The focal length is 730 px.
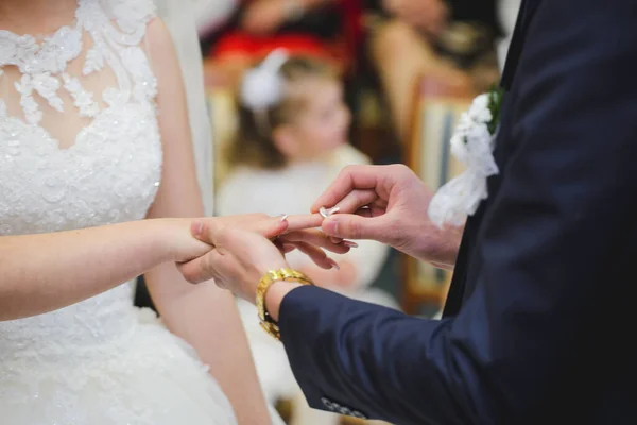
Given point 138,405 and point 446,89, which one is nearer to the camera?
point 138,405

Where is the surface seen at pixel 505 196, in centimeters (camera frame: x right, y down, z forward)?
(20, -2, 78)

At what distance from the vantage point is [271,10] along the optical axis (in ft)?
9.95

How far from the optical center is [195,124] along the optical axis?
5.17ft

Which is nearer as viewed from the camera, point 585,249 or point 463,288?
point 585,249

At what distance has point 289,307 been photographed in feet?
3.06

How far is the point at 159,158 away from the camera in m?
1.31

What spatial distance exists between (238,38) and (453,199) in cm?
228

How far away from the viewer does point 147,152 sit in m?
1.29

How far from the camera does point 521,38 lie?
34.5 inches

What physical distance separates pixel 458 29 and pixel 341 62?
1.60 ft

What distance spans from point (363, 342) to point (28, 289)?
1.75 feet

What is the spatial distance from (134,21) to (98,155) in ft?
0.94

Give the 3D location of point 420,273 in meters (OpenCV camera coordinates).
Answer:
(0.39, 0.23, 2.77)

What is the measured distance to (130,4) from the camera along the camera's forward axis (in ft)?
4.49

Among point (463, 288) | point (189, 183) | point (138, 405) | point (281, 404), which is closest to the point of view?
point (463, 288)

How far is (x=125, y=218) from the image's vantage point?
1300 mm

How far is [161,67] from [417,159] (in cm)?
146

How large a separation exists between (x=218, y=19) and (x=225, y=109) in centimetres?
44

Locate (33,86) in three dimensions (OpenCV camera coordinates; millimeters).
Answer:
(-484, -213, 1238)

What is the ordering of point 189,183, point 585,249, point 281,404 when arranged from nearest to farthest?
1. point 585,249
2. point 189,183
3. point 281,404

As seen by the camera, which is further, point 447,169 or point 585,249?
point 447,169

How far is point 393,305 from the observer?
2.88 m
